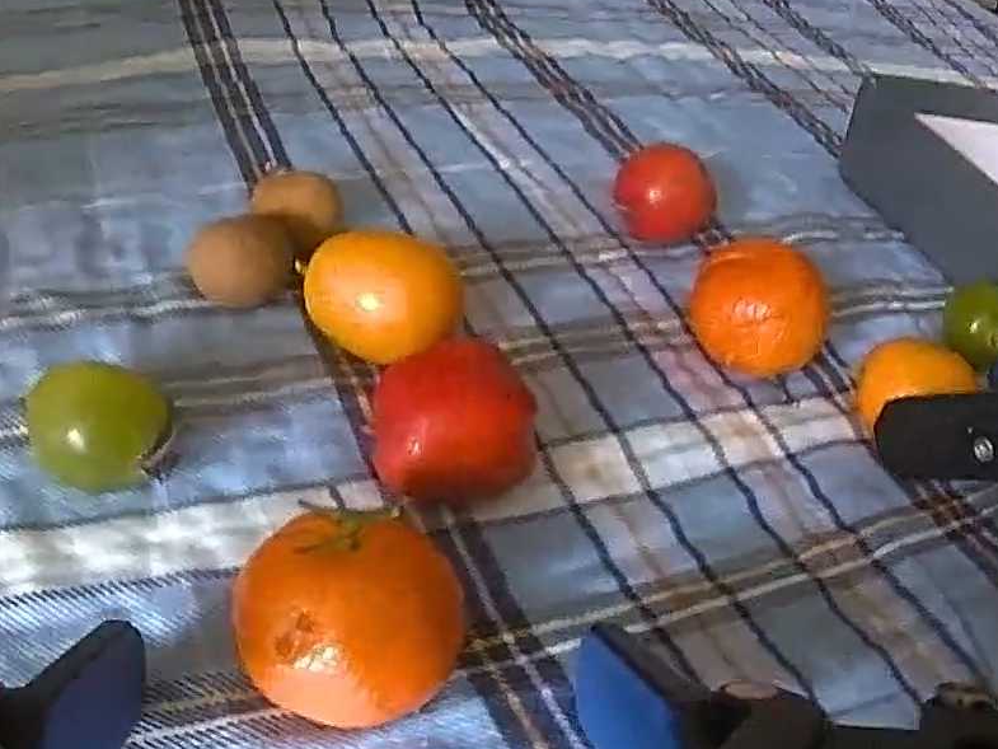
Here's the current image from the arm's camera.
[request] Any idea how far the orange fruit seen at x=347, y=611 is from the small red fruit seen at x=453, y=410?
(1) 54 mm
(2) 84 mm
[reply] 1
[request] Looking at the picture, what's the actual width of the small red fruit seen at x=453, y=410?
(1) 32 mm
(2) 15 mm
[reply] 1
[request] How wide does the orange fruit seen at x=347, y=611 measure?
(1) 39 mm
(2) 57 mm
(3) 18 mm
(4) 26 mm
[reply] 1
